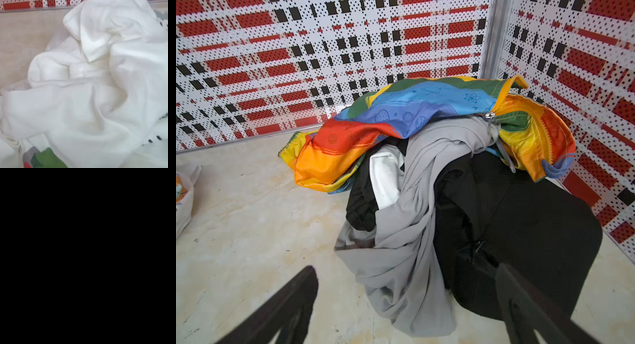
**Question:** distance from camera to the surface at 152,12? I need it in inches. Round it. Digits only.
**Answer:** 9

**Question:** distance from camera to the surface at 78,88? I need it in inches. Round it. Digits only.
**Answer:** 7

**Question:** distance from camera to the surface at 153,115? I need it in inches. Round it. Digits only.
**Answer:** 6

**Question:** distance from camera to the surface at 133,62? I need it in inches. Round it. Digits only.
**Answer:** 7

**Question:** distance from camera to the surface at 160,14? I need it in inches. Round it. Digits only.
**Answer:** 10

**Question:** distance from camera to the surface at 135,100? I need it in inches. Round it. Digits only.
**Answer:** 6

